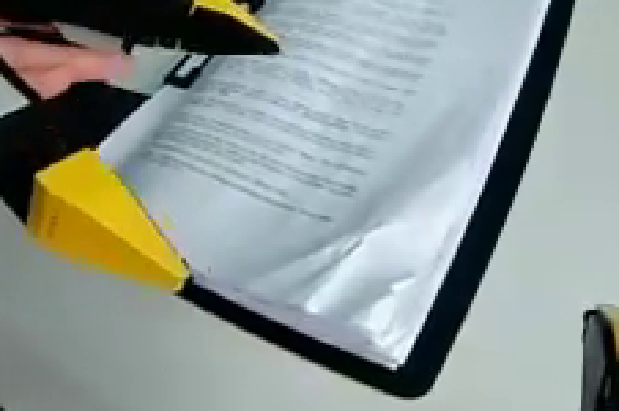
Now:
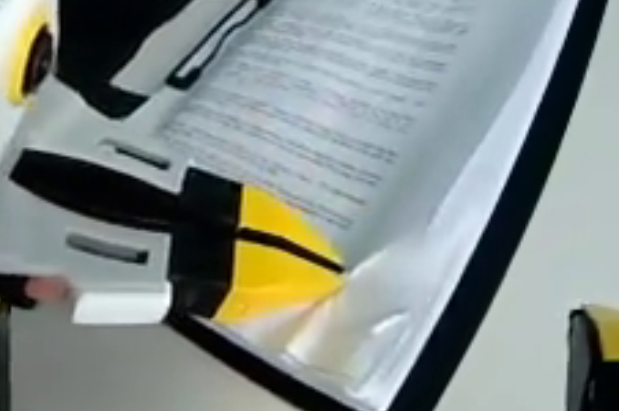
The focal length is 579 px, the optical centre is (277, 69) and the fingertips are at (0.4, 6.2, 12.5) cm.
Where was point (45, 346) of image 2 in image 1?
[56, 317]
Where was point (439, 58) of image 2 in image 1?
[423, 53]
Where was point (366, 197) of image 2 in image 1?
[366, 170]
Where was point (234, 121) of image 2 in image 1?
[236, 108]
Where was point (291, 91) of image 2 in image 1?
[288, 81]
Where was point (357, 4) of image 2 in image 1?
[342, 3]
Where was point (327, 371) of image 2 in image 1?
[349, 323]
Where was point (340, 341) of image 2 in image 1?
[359, 297]
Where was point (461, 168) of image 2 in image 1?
[453, 149]
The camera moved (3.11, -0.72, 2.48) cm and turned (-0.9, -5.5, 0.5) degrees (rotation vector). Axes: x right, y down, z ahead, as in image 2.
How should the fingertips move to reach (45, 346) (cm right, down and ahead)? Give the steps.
Match in image 1: (56, 317)
Lens distortion: too large to triangulate
Depth by eye ≈ 23.6 cm
Right of the camera ≈ -11.0 cm
Down from the camera ≈ 13.2 cm
From the fingertips = (right, down, depth) - fingertips = (-11.0, 13.2, 23.6) - (0.4, 6.2, 12.5) = (-11.4, 7.0, 11.1) cm
Would the fingertips close on that exact spot? no
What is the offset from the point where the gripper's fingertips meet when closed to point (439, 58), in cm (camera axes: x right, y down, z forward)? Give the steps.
Match in image 1: (423, 53)
Lens distortion: small
With the camera's turn undone = (423, 53) rotated by (0.9, 5.5, -0.5) degrees = (484, 42)
Parallax in x = 484 - 439 = 45 px
Pixels from centre = 484 - 277 = 207 px
Depth = (focal length · move right - pixels from centre · move ahead) / parallax = (579 · 3.11 - 207 · 2.48) / 45 = (1800.69 - 513.36) / 45 = 1287.33 / 45 = 28.6 cm
Right of the camera ≈ 8.2 cm
Down from the camera ≈ -0.5 cm
From the fingertips = (right, down, depth) - fingertips = (8.2, -0.5, 28.6) - (0.4, 6.2, 12.5) = (7.8, -6.7, 16.1) cm
Would the fingertips close on that exact spot? no
